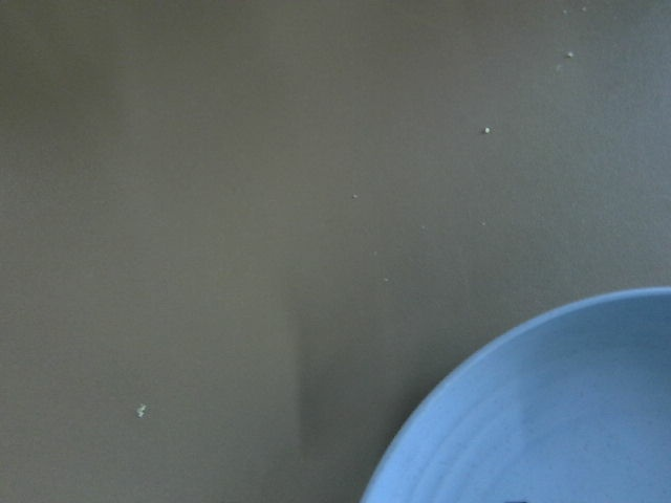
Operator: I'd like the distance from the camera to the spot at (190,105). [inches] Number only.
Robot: 7.8
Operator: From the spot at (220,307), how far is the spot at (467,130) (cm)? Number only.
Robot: 12.2
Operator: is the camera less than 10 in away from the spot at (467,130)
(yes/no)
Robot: yes
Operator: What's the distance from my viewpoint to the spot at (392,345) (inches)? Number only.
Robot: 7.4
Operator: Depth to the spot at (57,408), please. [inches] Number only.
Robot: 7.2
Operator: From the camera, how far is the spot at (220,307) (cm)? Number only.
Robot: 18.9
